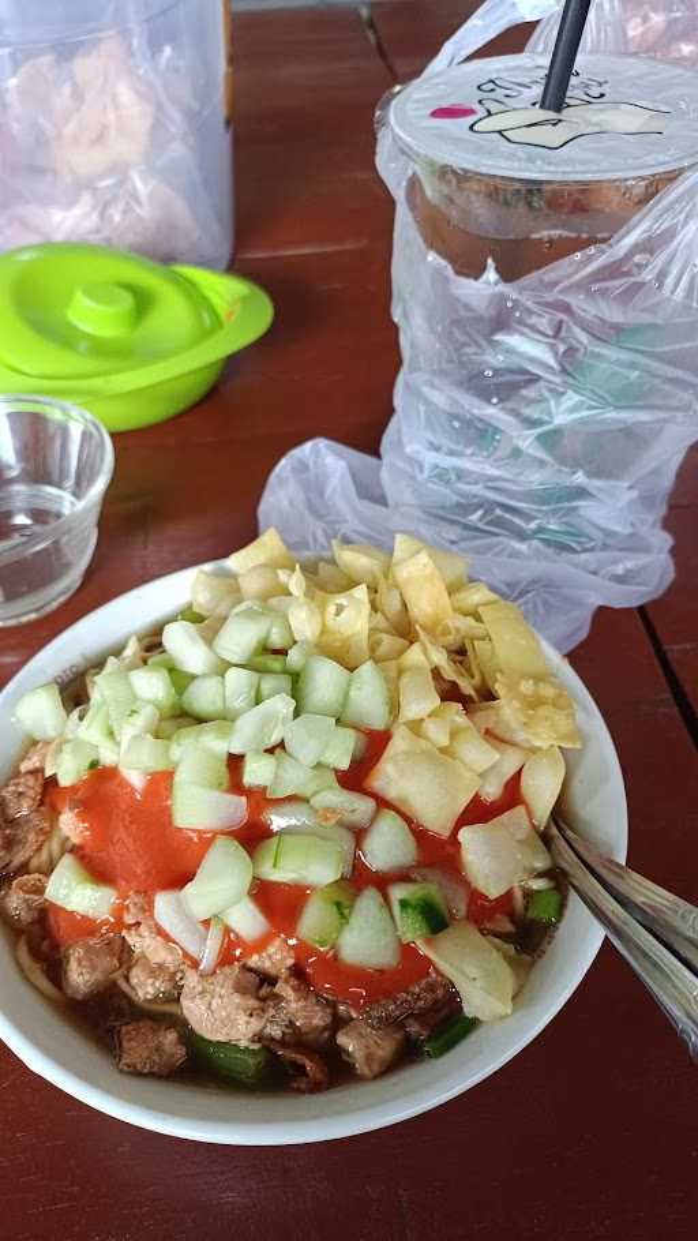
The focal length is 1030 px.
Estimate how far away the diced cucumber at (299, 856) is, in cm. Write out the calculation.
Endpoints: (253, 854), (344, 864)
Real size ≈ 2.2 cm
Apparent size = sqrt((344 - 253)^2 + (864 - 854)^2) = 92 px
Distance from the camera = focal length * real size / apparent size = 1030 * 2.2 / 92 = 24.6 cm
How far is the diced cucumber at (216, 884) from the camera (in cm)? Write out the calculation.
Endpoints: (243, 847), (197, 921)
Real size ≈ 2.0 cm
Apparent size = sqrt((243 - 197)^2 + (921 - 847)^2) = 87 px
Distance from the camera = focal length * real size / apparent size = 1030 * 2.0 / 87 = 23.7 cm
